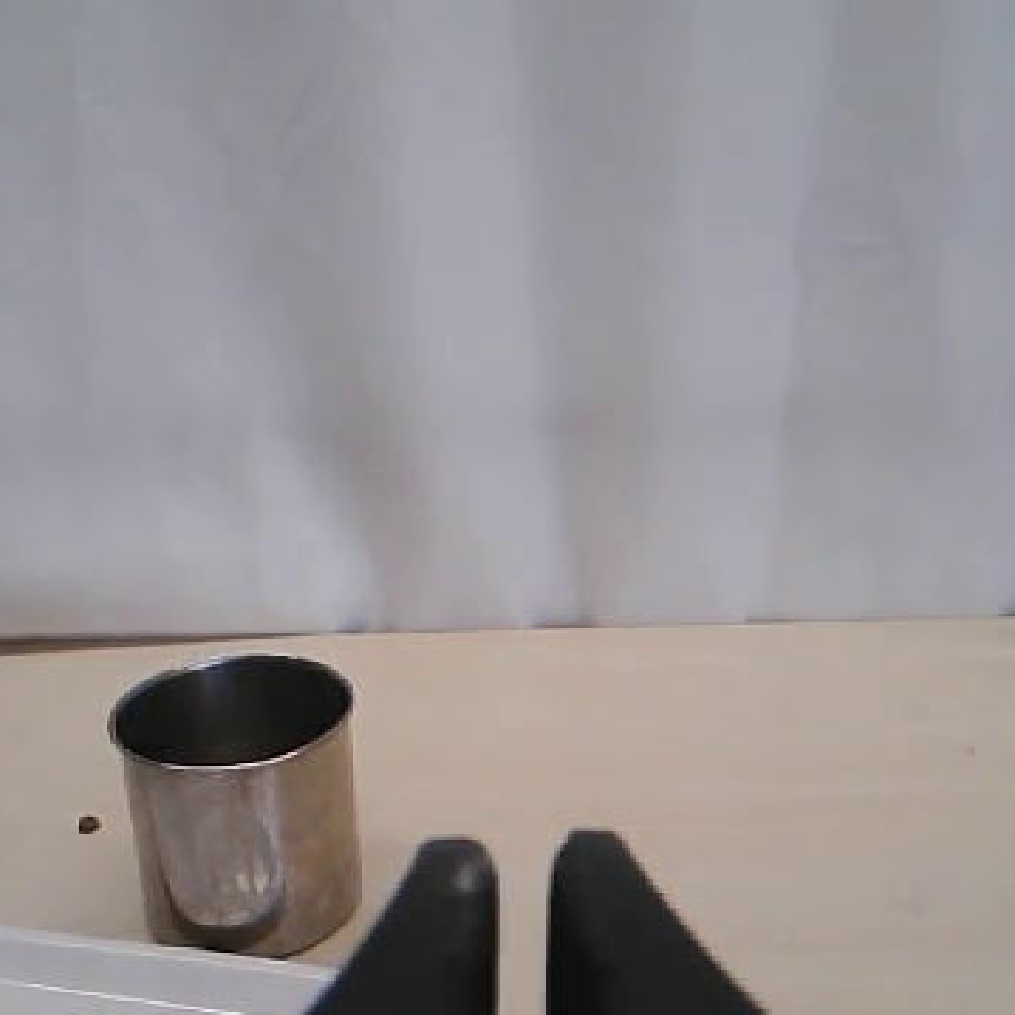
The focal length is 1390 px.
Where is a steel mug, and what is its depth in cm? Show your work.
Position in the image: (255, 725)
Opposite edges: (229, 658), (243, 951)
Span in pixels = √((243 − 229)² + (951 − 658)²) = 293 px
Actual span ≈ 10.9 cm
Distance from the camera = focal length × actual span / span in pixels = 1390 × 10.9 / 293 = 51.7 cm
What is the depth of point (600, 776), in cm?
58.7
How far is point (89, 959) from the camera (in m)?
0.463
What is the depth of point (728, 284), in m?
0.651
